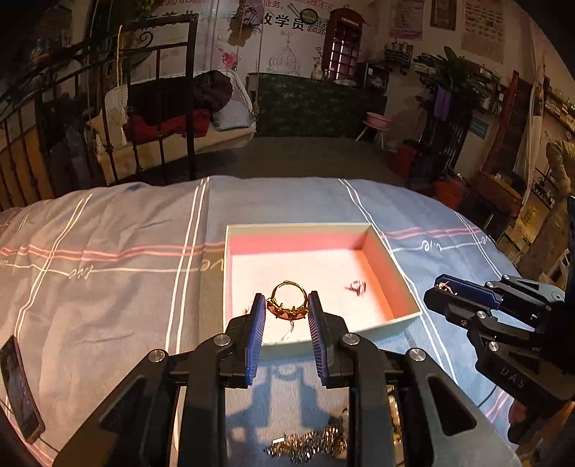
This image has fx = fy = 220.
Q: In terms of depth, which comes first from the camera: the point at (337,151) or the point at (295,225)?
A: The point at (295,225).
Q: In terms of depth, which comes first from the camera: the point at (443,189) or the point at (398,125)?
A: The point at (443,189).
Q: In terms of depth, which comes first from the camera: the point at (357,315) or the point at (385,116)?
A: The point at (357,315).
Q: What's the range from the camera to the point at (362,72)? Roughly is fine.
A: Approx. 2.2 m.
